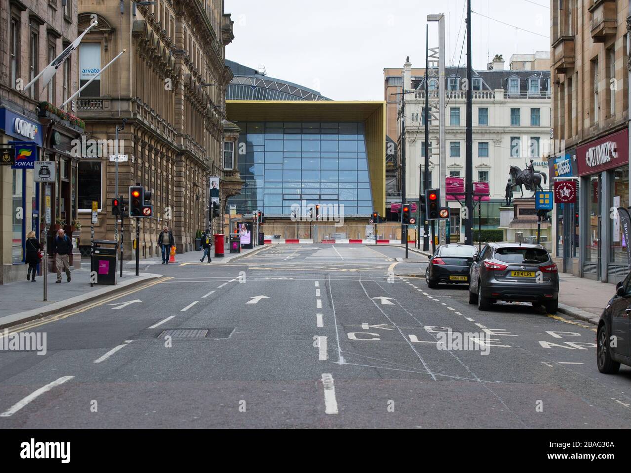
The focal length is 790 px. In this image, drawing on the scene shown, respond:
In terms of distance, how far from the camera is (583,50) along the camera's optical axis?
3066 cm

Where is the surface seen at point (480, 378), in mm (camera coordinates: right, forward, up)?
(2057, 9910, -1776)

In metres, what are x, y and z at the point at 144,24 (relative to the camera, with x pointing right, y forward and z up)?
(-9.65, 44.77, 11.92)

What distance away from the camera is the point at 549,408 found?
8167mm

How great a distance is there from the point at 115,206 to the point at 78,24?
16672mm

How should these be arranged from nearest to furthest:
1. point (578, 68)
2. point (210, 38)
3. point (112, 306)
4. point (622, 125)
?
1. point (112, 306)
2. point (622, 125)
3. point (578, 68)
4. point (210, 38)

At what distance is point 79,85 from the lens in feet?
141

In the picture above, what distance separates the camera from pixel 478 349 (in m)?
12.5

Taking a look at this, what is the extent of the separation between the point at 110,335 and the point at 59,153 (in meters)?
18.5

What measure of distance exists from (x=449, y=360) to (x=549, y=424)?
386cm

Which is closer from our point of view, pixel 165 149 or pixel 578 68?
pixel 578 68

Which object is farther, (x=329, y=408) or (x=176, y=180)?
(x=176, y=180)

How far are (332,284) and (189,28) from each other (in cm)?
4110

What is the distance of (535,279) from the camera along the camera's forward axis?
18864 millimetres

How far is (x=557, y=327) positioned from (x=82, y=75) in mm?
34577

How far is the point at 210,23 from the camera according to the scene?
230ft

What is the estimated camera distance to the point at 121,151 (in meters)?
44.0

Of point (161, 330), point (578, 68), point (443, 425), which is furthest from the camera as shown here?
point (578, 68)

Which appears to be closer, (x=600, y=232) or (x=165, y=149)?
(x=600, y=232)

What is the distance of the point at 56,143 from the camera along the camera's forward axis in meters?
29.3

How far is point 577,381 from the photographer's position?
32.7 ft

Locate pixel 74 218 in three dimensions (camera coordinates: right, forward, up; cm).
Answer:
(-1046, 3455, 79)

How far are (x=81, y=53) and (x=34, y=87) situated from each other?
16719 mm
